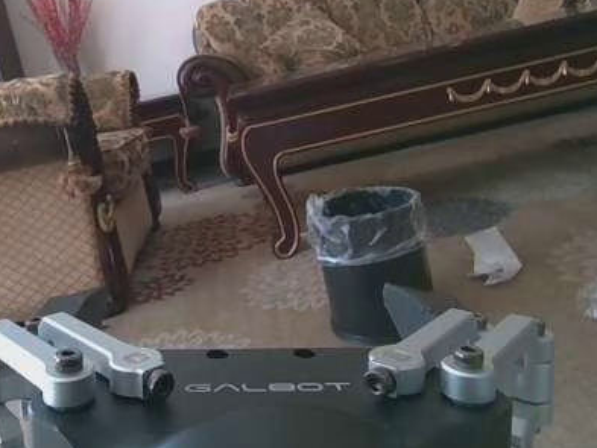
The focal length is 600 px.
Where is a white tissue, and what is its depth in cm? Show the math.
Pixel: (495, 261)
Opposite edges: (483, 231), (499, 282)
Apparent size = sqrt((499 - 483)^2 + (282 - 231)^2) = 53 px
Actual size ≈ 11.4 cm
Distance from the camera = focal length * actual size / apparent size = 600 * 11.4 / 53 = 129.1 cm
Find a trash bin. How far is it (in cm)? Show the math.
Pixel: (368, 231)
Opposite edges: (322, 271), (426, 260)
Apparent size = sqrt((426 - 322)^2 + (271 - 260)^2) = 105 px
Actual size ≈ 19.8 cm
Distance from the camera = focal length * actual size / apparent size = 600 * 19.8 / 105 = 113.1 cm
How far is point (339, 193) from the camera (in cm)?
131.9
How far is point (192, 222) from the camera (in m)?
2.41
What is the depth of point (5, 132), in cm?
137.4
